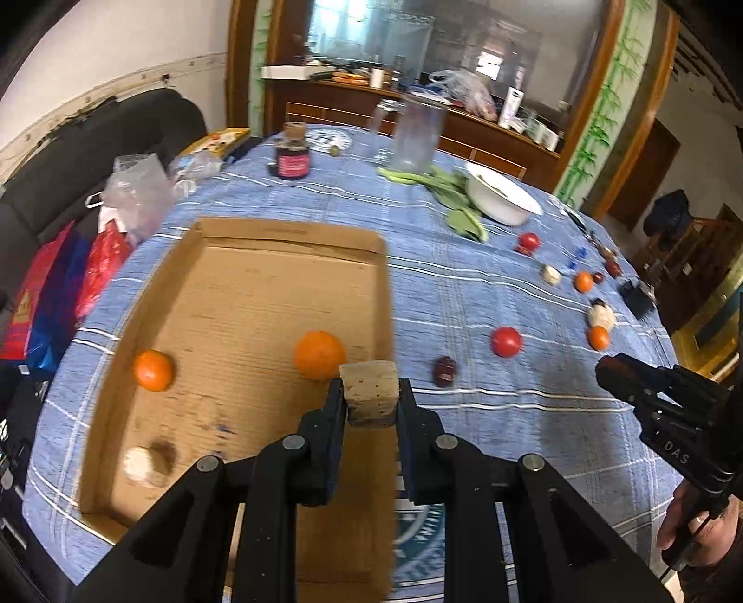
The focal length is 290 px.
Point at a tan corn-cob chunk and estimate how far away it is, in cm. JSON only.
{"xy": [370, 391], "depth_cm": 10.2}
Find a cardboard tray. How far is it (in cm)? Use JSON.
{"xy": [232, 260], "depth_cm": 27.0}
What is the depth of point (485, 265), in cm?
34.0
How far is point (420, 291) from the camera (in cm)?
29.1
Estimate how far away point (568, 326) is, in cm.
30.4
